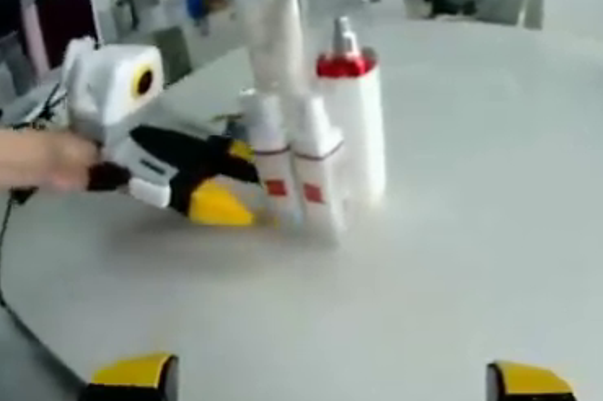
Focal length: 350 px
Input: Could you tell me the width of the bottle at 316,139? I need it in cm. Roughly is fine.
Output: 3 centimeters
